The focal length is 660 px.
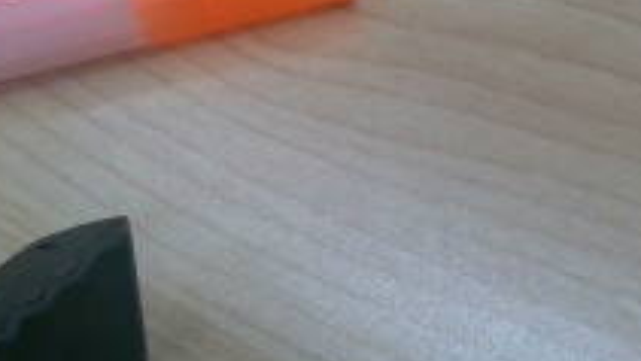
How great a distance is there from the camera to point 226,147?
11.6 centimetres

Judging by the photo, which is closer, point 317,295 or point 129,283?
point 129,283

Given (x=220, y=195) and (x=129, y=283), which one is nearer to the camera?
(x=129, y=283)

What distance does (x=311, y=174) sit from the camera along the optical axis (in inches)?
4.40

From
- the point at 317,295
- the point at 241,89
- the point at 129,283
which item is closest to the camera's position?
the point at 129,283

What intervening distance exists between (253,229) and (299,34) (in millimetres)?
40

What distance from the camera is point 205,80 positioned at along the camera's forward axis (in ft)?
0.405

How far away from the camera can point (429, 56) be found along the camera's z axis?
121mm

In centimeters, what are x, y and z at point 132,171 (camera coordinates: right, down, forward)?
(-3.1, -0.1, 11.6)

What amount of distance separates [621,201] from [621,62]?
2.9 cm

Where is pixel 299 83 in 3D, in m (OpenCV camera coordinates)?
(-0.003, -0.017, 0.121)

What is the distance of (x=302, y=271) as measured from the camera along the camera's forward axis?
104mm

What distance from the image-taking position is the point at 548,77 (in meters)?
0.116

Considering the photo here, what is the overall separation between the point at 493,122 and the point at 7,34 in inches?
3.27

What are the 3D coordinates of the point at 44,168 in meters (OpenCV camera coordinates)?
(-0.046, -0.002, 0.118)

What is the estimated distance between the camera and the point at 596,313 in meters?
0.095

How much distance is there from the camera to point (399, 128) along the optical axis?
114 millimetres

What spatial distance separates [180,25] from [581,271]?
81mm

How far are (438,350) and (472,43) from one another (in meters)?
0.058

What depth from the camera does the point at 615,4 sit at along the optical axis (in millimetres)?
122

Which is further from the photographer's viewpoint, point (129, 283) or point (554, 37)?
point (554, 37)

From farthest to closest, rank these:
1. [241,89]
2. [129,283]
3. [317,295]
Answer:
[241,89], [317,295], [129,283]
